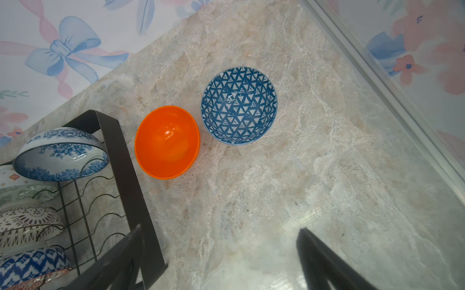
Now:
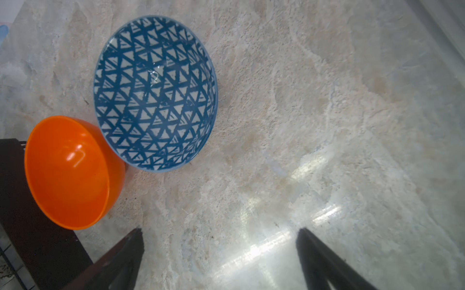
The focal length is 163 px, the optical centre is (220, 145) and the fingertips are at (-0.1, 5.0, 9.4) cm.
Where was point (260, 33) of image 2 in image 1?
[294, 86]
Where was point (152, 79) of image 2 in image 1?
[228, 98]
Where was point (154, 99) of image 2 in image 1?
[226, 110]
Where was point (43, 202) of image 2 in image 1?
[141, 158]
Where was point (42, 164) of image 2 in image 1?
[147, 134]
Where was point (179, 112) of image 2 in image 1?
[240, 120]
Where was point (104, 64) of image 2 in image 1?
[212, 84]
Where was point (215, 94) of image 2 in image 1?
[269, 111]
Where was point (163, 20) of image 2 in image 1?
[252, 70]
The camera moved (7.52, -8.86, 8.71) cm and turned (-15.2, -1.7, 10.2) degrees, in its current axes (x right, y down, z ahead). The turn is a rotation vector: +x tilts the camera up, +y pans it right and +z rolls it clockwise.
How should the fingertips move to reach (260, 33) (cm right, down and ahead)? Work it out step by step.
In image 1: (294, 86)
Lens distortion: small
With the camera's turn undone = (294, 86) rotated by (15.2, 1.7, -10.2) degrees = (295, 13)
Shift in x = 295 - 260 = 35 px
Pixels from centre = 295 - 220 = 75 px
Depth = (focal length * move right - pixels from centre * move ahead) / shift = (163 * 7.52 - 75 * 8.71) / 35 = (1225.76 - 653.25) / 35 = 572.51 / 35 = 16.4 cm
Right of the camera: about 4.1 cm
Down from the camera: about -10.6 cm
From the fingertips = (right, down, depth) - fingertips = (4.1, -10.6, 16.4) - (-0.1, 5.0, 9.4) = (4.2, -15.6, 7.0) cm
Between the fingers? no
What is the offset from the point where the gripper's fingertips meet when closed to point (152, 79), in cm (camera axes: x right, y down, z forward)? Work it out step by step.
In image 1: (228, 98)
Lens distortion: small
With the camera's turn undone = (228, 98) rotated by (15.2, 1.7, -10.2) degrees = (220, 45)
Shift in x = 220 - 152 = 68 px
Pixels from centre = 220 - 220 = 0 px
Depth = (focal length * move right - pixels from centre * move ahead) / shift = (163 * 7.52 - 0 * 8.71) / 68 = (1225.76 - 0) / 68 = 1225.76 / 68 = 18.0 cm
Right of the camera: about -7.5 cm
Down from the camera: about -6.9 cm
From the fingertips = (right, down, depth) - fingertips = (-7.5, -6.9, 18.0) - (-0.1, 5.0, 9.4) = (-7.4, -11.9, 8.6) cm
Between the fingers? no
